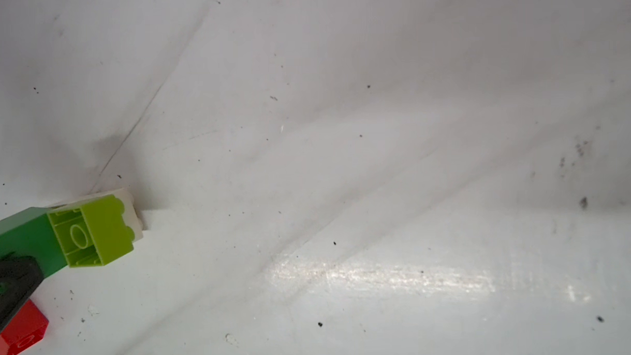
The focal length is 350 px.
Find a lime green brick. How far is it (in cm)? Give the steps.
Position in the image: (95, 237)
Opposite edges: (85, 201), (100, 265)
Size in pixels = √((100 - 85)² + (265 - 201)²) = 66 px
Real size ≈ 3.3 cm
Distance from the camera = focal length · real size / size in pixels = 350 · 3.3 / 66 = 17.5 cm
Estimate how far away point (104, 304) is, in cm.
26.8
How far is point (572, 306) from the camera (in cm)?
13.8
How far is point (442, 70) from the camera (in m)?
0.131
